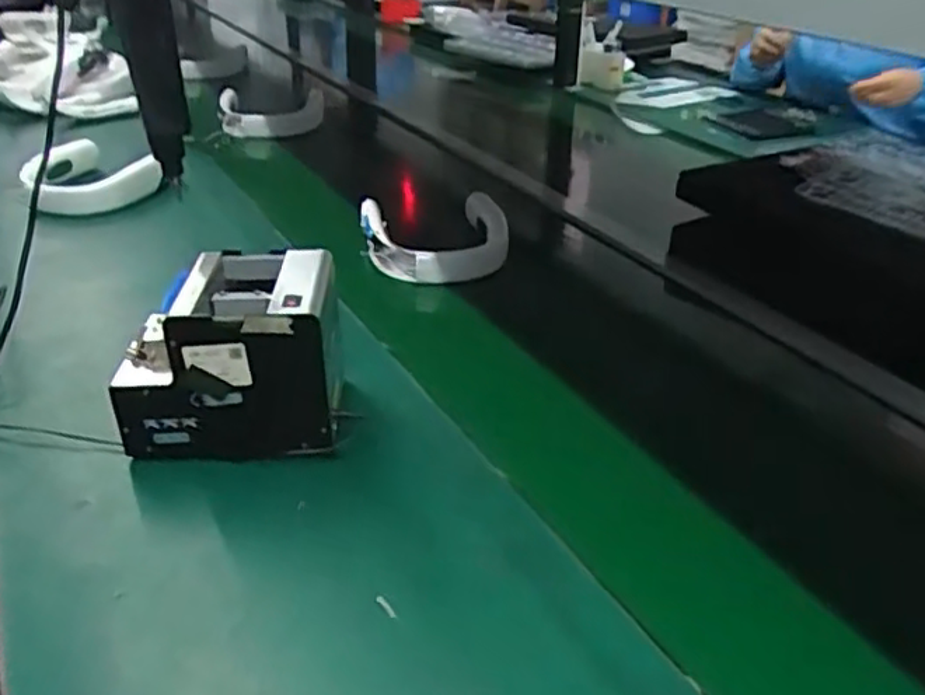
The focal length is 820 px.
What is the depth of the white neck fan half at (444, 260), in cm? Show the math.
Opposite edges: (366, 243), (508, 234)
Real size ~ 18.7 cm
Apparent size = sqrt((508 - 366)**2 + (243 - 234)**2) = 142 px
Distance from the camera = focal length * real size / apparent size = 820 * 18.7 / 142 = 108.0 cm
